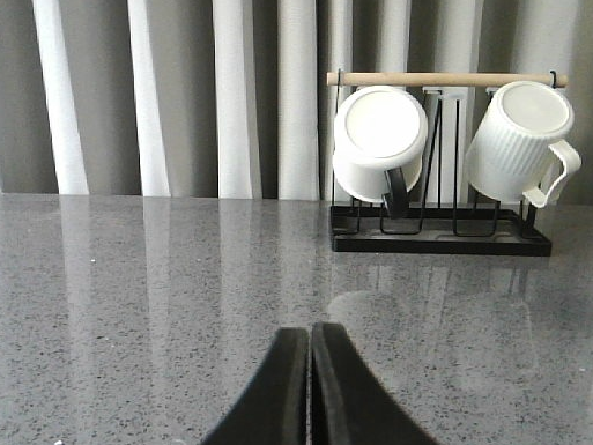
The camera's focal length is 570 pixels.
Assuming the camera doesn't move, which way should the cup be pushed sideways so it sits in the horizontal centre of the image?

Left

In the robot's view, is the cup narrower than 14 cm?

Yes

